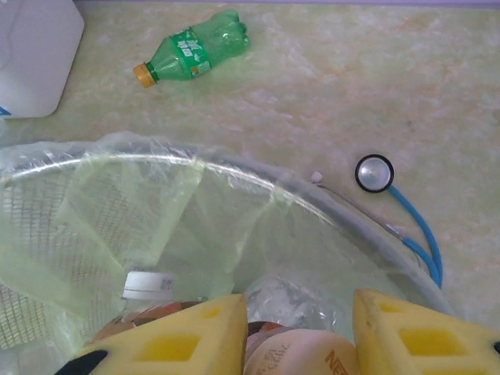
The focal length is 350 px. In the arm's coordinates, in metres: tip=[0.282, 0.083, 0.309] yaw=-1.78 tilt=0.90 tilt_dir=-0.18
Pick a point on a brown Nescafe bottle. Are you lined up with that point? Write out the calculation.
Brown Nescafe bottle: pixel (303, 365)
Going straight down, the gripper lands at: (309, 336)
Offset right in the image ≈ 0.002 m
Offset up in the image ≈ -0.013 m
Image right, in the arm's axes = (cos(yaw), sin(yaw)) = (cos(-1.78), sin(-1.78)) = (-0.208, -0.978)
Image up, in the arm's axes = (-sin(yaw), cos(yaw)) = (0.978, -0.208)
Move = offset right × image right + offset up × image up = 0.002 × (-0.208, -0.978) + (-0.013) × (0.978, -0.208) = (-0.013, 0.001) m
Goal = tip + move = (0.282, 0.083) + (-0.013, 0.001) = (0.269, 0.084) m
Length of the move = √((-0.013)² + 0.001²) = 0.013 m
Lined up (within 0.02 m)? 0.013 < 0.02, so yes
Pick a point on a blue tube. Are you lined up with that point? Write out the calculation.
Blue tube: pixel (424, 225)
Going straight down, the gripper lands at: (309, 336)
Offset right in the image ≈ 0.135 m
Offset up in the image ≈ 0.112 m
Image right, in the arm's axes = (cos(yaw), sin(yaw)) = (cos(-1.78), sin(-1.78)) = (-0.208, -0.978)
Image up, in the arm's axes = (-sin(yaw), cos(yaw)) = (0.978, -0.208)
Move = offset right × image right + offset up × image up = 0.135 × (-0.208, -0.978) + 0.112 × (0.978, -0.208) = (0.081, -0.155) m
Goal = tip + move = (0.282, 0.083) + (0.081, -0.155) = (0.363, -0.072) m
Length of the move = √(0.081² + (-0.155)²) = 0.175 m
Lined up (within 0.02 m)? 0.175 ≥ 0.02, so no
